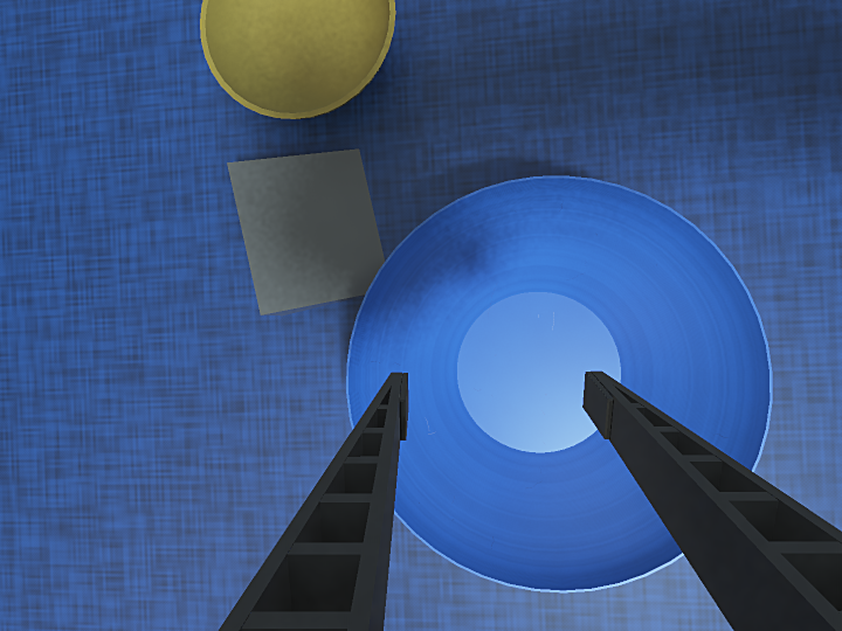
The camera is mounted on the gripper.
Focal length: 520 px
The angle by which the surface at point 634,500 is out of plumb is 45 degrees.
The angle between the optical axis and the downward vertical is 7 degrees.
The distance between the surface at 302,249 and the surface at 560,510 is 7.4 inches.
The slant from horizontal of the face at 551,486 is 39 degrees.
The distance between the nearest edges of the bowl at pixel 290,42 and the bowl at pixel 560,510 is 3.3 inches.
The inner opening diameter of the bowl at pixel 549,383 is 7.1 inches.
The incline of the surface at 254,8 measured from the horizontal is 39 degrees.
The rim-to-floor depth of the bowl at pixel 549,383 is 2.0 inches.
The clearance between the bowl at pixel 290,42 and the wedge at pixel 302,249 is 0.7 inches.
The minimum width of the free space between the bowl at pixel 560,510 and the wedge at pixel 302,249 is 1.3 inches.
